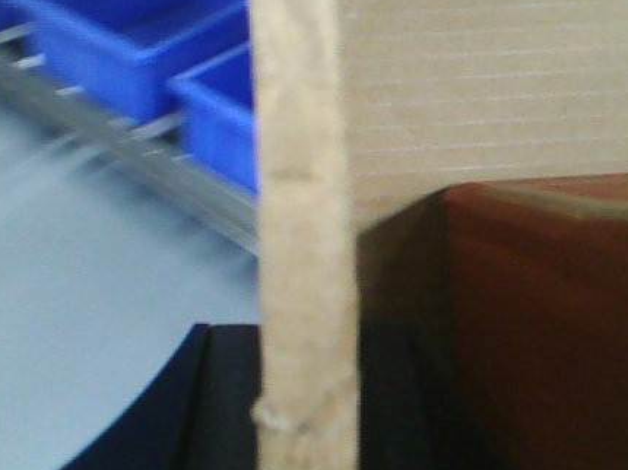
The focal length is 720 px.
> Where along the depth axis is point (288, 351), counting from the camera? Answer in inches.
2.9 inches
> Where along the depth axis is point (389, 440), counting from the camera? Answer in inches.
3.1 inches
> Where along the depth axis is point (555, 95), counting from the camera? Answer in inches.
10.0 inches
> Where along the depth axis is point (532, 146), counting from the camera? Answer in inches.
9.9 inches
